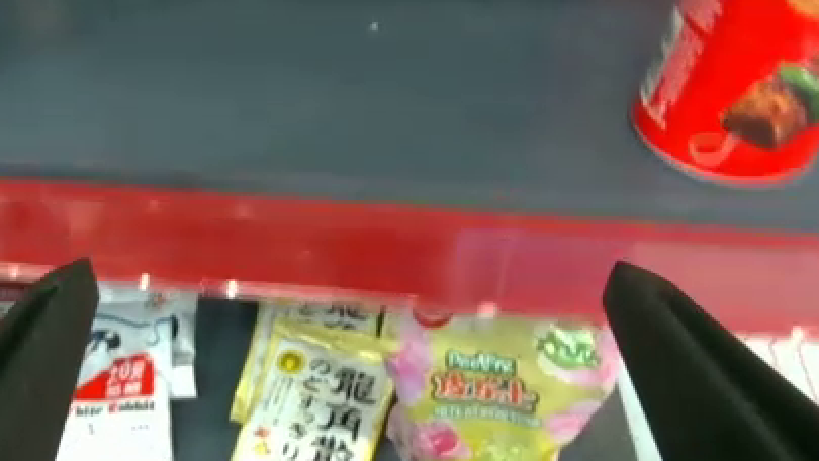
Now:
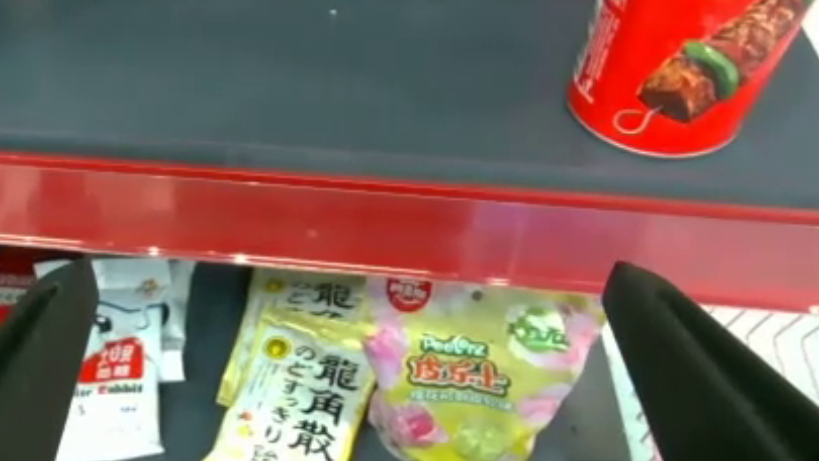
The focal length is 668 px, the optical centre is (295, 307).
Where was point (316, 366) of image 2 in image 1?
[332, 380]
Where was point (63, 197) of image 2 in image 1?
[97, 230]
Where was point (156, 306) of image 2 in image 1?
[165, 320]
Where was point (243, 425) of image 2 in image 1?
[259, 443]
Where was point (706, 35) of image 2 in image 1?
[805, 59]
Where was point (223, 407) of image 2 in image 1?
[237, 424]
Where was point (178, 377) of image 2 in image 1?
[190, 393]
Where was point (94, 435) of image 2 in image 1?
[104, 455]
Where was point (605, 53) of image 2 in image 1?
[684, 76]
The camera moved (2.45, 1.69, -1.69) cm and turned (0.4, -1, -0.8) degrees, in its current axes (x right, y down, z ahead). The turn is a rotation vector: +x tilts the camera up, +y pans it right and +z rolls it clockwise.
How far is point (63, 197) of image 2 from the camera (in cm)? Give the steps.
Same point in image 1: (97, 230)
Lens distortion: small
Without the rotation = (97, 230) rotated by (-0.4, 1, 0.8) degrees = (111, 232)
Disparity in x = 111 − 63 = 48 px
Pixels from centre = 111 − 295 = -184 px
Depth = (focal length × move right − pixels from centre × move ahead) / disparity = (668 × 2.45 − (-184) × (-1.69)) / 48 = (1636.6 − 310.96) / 48 = 1325.64 / 48 = 27.6 cm
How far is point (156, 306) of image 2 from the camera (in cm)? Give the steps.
Same point in image 1: (165, 320)
Lens distortion: small
Without the rotation = (165, 320) rotated by (-0.4, 1, 0.8) degrees = (177, 323)
Disparity in x = 177 − 156 = 21 px
Pixels from centre = 177 − 295 = -118 px
Depth = (focal length × move right − pixels from centre × move ahead) / disparity = (668 × 2.45 − (-118) × (-1.69)) / 21 = (1636.6 − 199.42) / 21 = 1437.18 / 21 = 68.4 cm
